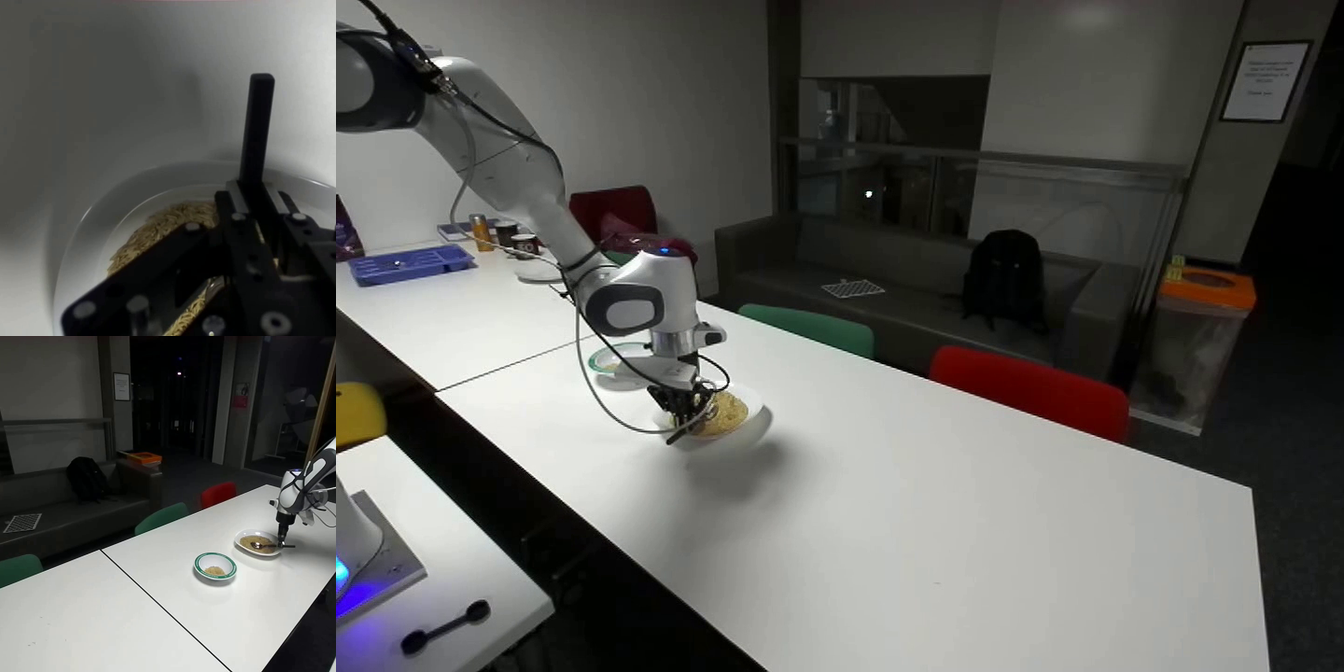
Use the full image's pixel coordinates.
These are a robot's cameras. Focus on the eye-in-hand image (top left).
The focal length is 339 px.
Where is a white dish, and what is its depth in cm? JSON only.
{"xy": [84, 254], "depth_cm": 21.6}
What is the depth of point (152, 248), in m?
0.109
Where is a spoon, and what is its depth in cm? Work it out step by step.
Location: (257, 126)
Edges: (249, 186), (263, 73)
Size in the image = √((263 - 249)² + (186 - 73)²) = 114 px
Physical size ≈ 5.3 cm
Distance from the camera = focal length · physical size / size in the image = 339 · 5.3 / 114 = 15.8 cm
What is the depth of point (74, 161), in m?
0.215
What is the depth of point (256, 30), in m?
0.189
